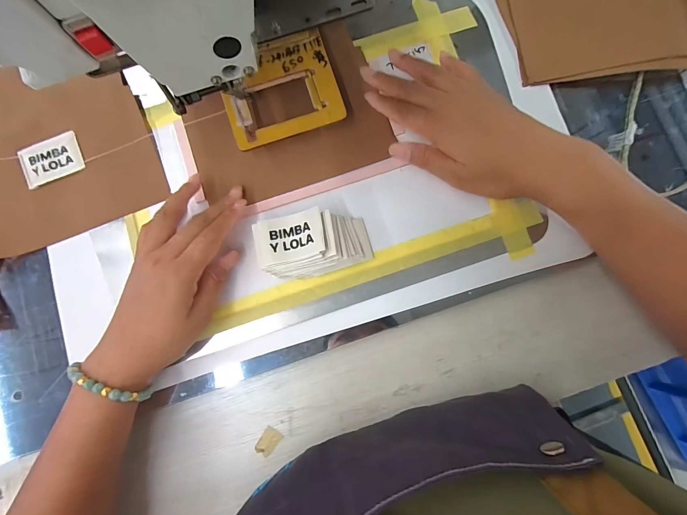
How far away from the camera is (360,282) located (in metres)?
0.295

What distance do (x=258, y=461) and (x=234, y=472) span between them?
0.079 ft

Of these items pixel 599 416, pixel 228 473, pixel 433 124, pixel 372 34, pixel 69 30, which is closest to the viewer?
pixel 69 30

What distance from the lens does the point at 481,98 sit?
26.4 cm

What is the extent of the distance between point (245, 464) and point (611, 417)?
0.966m

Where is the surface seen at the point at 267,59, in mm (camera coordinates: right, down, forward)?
(-72, -187, 304)

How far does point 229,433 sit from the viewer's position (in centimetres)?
30.2

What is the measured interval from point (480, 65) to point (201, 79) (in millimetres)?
267

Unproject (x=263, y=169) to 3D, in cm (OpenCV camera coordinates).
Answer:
(-7.8, -8.5, 31.1)

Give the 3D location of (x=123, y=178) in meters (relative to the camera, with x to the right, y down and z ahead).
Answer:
(-0.224, -0.080, 0.326)

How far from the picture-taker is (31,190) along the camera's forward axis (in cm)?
30.9

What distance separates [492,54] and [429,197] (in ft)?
0.537

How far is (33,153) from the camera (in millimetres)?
311

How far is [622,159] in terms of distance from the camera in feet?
1.018

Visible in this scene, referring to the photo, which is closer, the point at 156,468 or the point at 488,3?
the point at 156,468

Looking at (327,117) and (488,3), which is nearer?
(327,117)

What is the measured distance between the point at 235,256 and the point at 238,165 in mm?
91

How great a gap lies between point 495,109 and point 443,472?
0.262 m

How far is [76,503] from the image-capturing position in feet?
0.802

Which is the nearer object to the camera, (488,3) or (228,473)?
(228,473)

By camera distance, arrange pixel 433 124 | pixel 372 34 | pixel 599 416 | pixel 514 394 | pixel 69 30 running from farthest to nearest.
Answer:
pixel 599 416 > pixel 372 34 > pixel 433 124 > pixel 514 394 > pixel 69 30

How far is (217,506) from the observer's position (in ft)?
0.954

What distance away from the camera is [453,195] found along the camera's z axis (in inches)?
12.04
